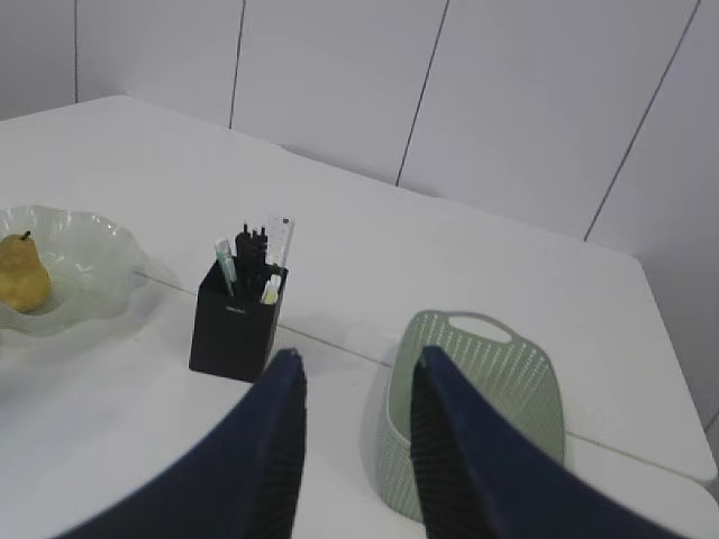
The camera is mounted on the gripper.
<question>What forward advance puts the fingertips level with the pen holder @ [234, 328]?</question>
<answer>Something like 36.2 cm.</answer>
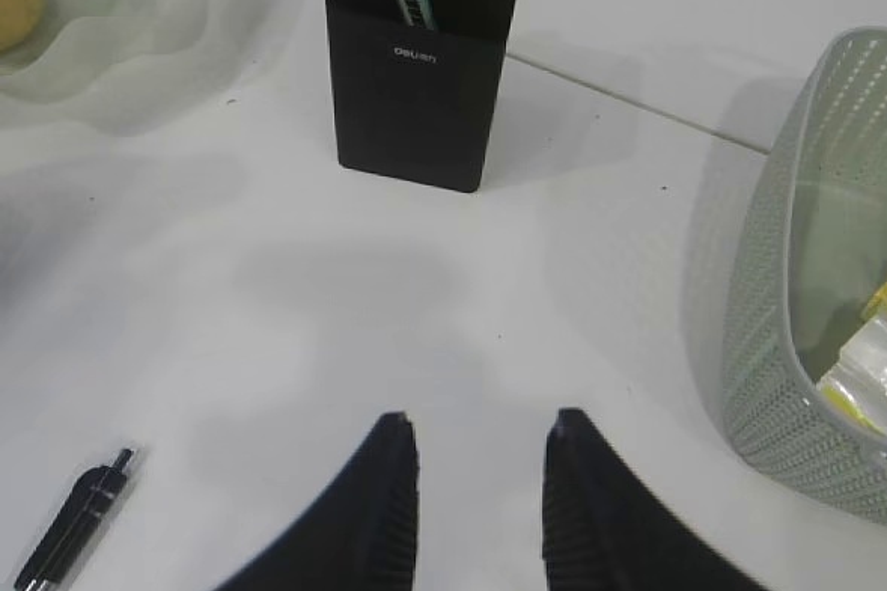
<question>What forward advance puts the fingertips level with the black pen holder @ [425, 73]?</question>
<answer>Something like 22.4 cm.</answer>
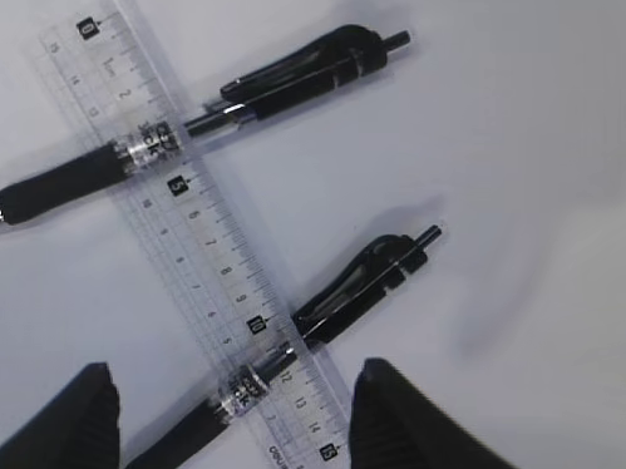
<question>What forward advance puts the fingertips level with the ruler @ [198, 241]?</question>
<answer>Something like 7.1 cm.</answer>
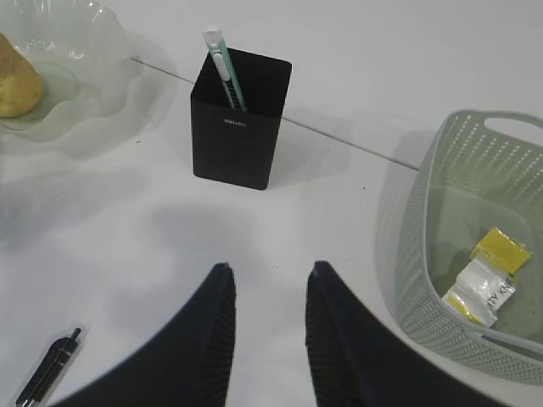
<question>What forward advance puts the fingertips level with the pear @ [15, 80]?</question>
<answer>Something like 30.8 cm.</answer>
